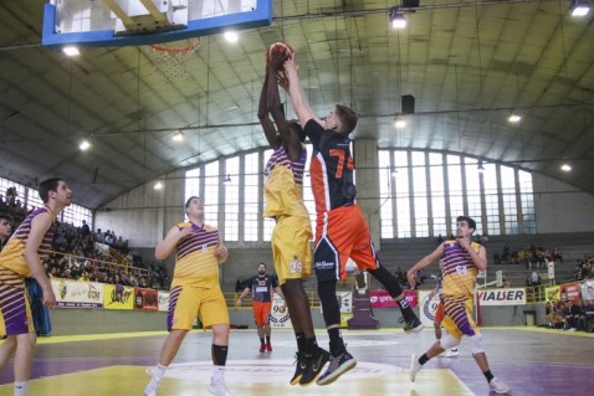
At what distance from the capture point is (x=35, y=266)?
5.12 meters

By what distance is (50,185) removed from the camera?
18.4 ft

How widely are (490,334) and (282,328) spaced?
504 inches

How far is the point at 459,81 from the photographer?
3167cm

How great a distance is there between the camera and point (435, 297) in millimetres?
30962

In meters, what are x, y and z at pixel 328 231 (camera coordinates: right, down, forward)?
(0.26, 0.27, 4.96)

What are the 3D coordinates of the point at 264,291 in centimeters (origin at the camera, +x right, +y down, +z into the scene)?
(-79, 222, 1446)

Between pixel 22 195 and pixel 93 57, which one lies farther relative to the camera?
pixel 22 195

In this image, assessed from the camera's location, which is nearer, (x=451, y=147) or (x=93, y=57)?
(x=93, y=57)

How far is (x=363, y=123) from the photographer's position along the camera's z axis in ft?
132

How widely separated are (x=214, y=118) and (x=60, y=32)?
29.7 meters

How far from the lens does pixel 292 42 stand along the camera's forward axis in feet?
92.8

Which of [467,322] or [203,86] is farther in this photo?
[203,86]

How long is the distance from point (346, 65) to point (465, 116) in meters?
9.16

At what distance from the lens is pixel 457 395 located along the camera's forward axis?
6.37 meters

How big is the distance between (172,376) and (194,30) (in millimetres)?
4571

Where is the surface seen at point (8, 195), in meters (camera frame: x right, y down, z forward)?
(-14.38, -0.12, 30.03)

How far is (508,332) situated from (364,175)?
1993cm

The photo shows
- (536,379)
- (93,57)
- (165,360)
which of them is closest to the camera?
(165,360)

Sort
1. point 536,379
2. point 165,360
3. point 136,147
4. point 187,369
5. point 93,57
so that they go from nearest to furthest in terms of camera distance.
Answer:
point 165,360
point 536,379
point 187,369
point 93,57
point 136,147

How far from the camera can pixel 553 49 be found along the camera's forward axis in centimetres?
2621

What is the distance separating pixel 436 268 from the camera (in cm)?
4027

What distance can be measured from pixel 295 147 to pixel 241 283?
34792 mm
